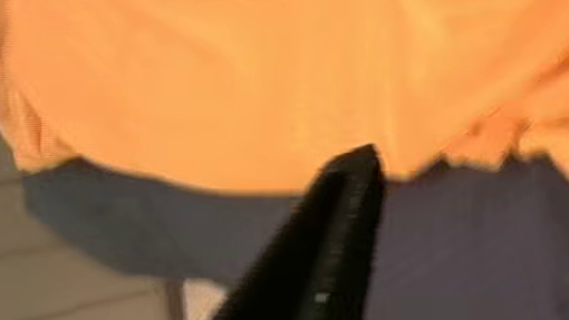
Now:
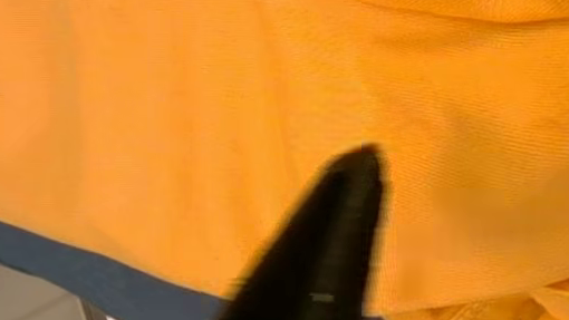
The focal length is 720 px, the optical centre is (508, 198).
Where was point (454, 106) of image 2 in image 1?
[481, 14]
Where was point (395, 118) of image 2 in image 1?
[456, 32]
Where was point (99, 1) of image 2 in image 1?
[313, 17]
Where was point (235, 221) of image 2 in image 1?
[370, 123]
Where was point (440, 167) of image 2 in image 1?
[475, 44]
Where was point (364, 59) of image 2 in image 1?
[442, 9]
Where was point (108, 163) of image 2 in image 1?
[301, 111]
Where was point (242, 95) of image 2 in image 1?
[382, 47]
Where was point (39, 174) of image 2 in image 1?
[255, 136]
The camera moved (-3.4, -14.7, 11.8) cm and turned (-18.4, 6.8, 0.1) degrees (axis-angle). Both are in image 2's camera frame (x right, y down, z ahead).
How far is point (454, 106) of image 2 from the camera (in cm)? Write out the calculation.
Match in image 1: (481, 14)
Lens distortion: small
Corrected for the turn = (481, 14) rotated by (18.4, -6.8, -0.1) degrees = (382, -270)
Disparity in y = -270 - 106 = -376 px
Pixels from centre = -270 - 198 = -468 px
Depth = (focal length · move down - pixels from centre · move ahead) / disparity = (720 · (-14.7) - (-468) · 11.8) / (-376) = (-10584 - (-5522.4)) / (-376) = -5061.6 / (-376) = 13.5 cm
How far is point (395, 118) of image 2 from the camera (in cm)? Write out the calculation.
Match in image 1: (456, 32)
Lens distortion: small
Corrected for the turn = (456, 32) rotated by (18.4, -6.8, -0.1) degrees = (354, -247)
Disparity in y = -247 - 118 = -365 px
Pixels from centre = -247 - 198 = -445 px
Depth = (focal length · move down - pixels from centre · move ahead) / disparity = (720 · (-14.7) - (-445) · 11.8) / (-365) = (-10584 - (-5251)) / (-365) = -5333 / (-365) = 14.6 cm
